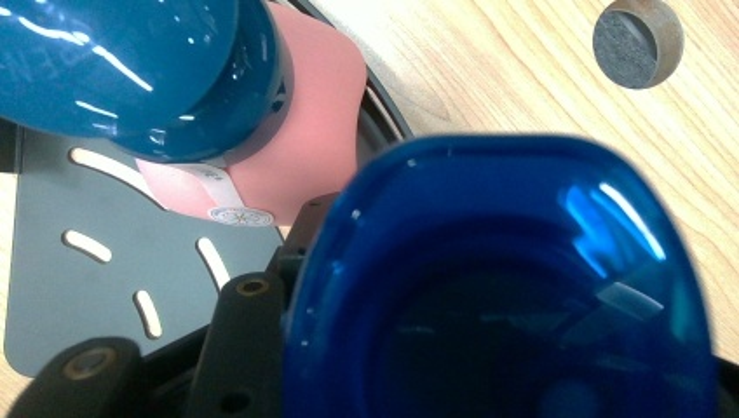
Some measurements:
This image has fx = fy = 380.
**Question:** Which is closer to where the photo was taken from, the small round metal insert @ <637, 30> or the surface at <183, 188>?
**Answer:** surface at <183, 188>

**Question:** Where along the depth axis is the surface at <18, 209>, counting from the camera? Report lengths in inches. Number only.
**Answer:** 7.2

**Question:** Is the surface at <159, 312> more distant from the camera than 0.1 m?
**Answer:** Yes

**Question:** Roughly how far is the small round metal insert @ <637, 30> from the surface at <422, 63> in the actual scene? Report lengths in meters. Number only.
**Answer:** 0.122

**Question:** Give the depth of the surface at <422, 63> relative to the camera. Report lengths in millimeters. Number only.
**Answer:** 193

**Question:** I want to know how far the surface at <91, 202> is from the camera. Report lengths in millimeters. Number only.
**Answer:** 186

